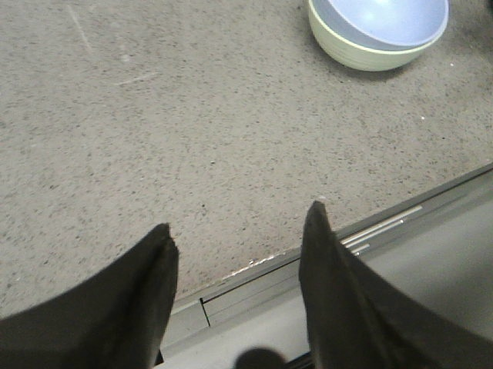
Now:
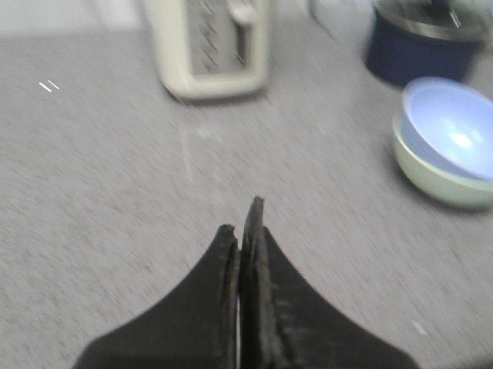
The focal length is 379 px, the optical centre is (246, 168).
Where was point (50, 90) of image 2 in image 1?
out of view
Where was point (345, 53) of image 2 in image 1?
out of view
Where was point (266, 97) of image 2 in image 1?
out of view
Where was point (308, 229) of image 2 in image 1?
[222, 118]
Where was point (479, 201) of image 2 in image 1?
[386, 66]
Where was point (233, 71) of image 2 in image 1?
out of view
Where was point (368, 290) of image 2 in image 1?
[280, 171]
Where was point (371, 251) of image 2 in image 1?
[284, 132]
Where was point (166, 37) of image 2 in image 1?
out of view
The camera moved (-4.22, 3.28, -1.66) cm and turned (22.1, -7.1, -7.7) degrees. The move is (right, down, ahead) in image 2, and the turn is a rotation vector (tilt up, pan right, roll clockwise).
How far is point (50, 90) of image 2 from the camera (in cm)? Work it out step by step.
Match in image 1: out of view, so can't triangulate
Estimated depth ≈ 54.4 cm
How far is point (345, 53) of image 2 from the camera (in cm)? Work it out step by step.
Match in image 1: out of view, so can't triangulate
Estimated depth ≈ 66.1 cm
